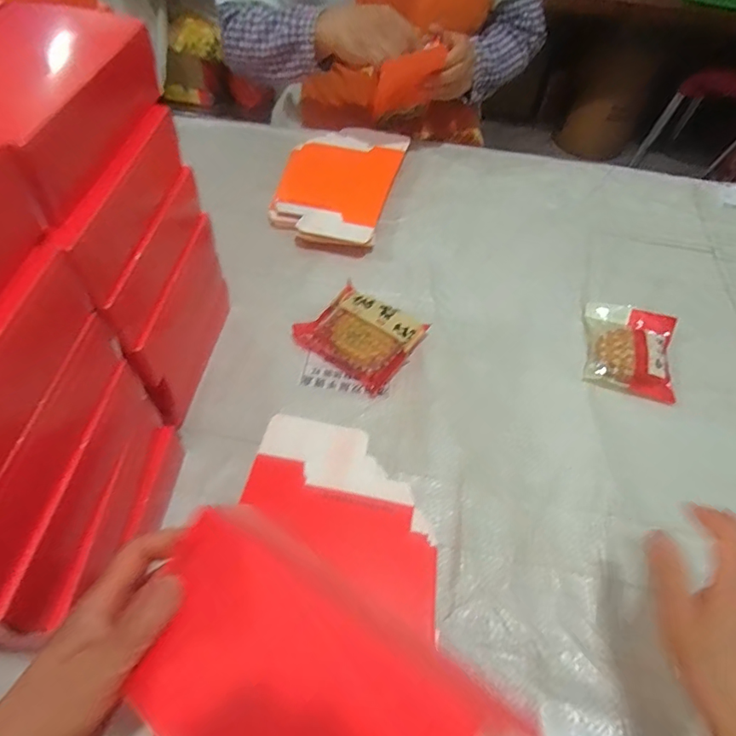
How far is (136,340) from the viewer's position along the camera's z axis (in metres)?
0.361

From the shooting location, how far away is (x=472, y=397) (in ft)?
1.762

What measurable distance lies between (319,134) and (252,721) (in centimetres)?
84.6

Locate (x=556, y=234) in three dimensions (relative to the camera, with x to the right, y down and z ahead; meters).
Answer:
(0.275, -0.195, 0.718)

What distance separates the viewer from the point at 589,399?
0.544 metres

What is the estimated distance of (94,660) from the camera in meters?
0.232

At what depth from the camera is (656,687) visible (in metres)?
0.370

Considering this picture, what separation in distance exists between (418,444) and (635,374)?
0.864ft

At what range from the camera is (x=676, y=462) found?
1.641ft

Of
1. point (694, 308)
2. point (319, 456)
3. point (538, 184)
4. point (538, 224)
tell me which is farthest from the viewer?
point (538, 184)

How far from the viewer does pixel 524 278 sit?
2.152ft

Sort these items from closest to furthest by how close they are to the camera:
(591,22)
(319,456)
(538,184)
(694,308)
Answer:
(319,456)
(694,308)
(538,184)
(591,22)

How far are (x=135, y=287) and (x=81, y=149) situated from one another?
0.092m

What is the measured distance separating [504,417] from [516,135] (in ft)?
7.007

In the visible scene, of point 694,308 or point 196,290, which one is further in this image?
point 694,308

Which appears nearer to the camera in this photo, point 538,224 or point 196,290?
point 196,290

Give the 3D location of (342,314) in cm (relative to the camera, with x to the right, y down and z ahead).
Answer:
(-2.9, -6.0, 55.8)

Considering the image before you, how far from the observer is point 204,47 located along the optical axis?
210.6 cm

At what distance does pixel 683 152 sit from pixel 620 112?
0.327 meters

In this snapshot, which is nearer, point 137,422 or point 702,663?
point 702,663

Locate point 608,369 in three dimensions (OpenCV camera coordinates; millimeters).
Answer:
(271, 1, 554)

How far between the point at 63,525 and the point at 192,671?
13.6 cm

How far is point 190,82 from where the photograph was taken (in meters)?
2.250
